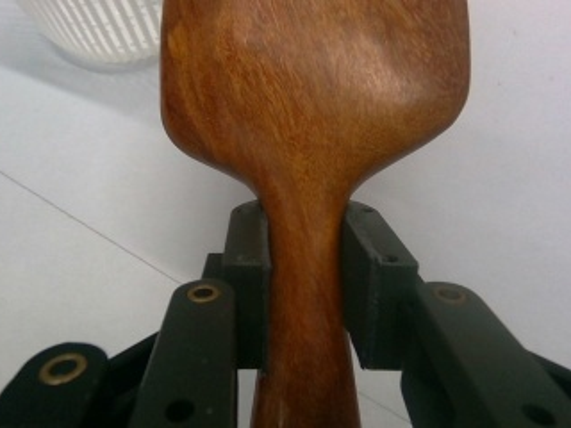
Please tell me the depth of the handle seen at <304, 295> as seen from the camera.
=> Estimated at 3.3 in.
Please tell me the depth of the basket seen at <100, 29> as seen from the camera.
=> Estimated at 8.0 in.
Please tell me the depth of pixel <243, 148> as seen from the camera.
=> Estimated at 3.3 in.
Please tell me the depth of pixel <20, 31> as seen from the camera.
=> Estimated at 10.1 in.
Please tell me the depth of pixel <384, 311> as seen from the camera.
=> Estimated at 2.9 in.
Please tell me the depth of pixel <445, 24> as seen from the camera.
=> Estimated at 3.3 in.
